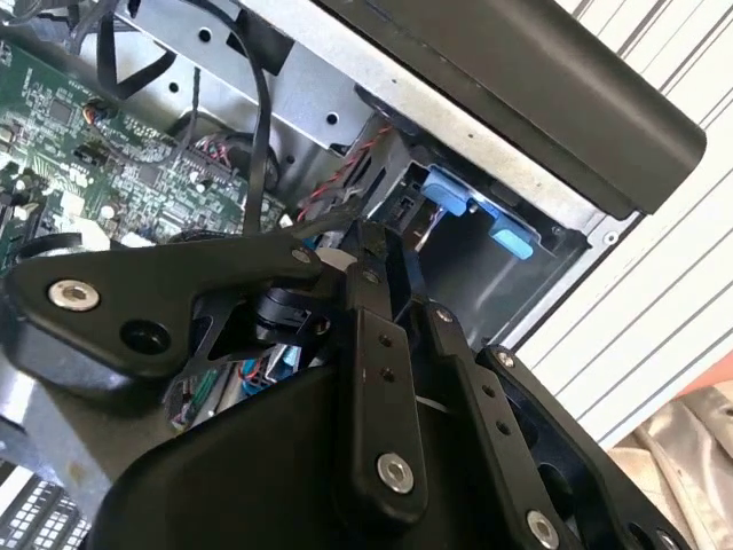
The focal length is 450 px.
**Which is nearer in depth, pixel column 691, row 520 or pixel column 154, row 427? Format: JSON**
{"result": "pixel column 154, row 427"}

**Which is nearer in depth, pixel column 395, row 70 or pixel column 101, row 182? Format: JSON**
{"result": "pixel column 395, row 70"}

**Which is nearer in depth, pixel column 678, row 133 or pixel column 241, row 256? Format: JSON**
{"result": "pixel column 241, row 256"}

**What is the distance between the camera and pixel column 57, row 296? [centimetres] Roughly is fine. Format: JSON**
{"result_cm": 7}

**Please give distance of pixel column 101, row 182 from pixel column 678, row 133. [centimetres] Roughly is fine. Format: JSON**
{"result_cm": 31}

